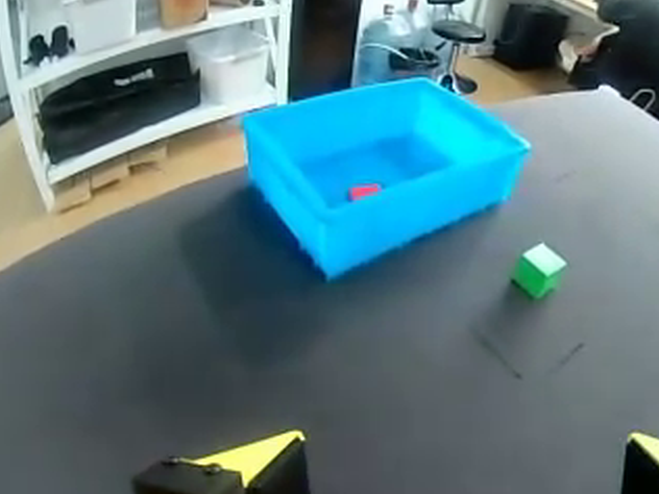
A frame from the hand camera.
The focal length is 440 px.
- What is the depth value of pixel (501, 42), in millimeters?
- 2622 millimeters.
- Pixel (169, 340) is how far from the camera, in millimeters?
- 311 millimeters.
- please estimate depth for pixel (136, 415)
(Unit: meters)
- 0.267 meters.
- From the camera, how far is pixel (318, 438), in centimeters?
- 25.7 centimeters.
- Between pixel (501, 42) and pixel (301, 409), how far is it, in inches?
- 118.8 inches.
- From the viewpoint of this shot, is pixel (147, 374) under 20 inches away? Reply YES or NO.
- YES.
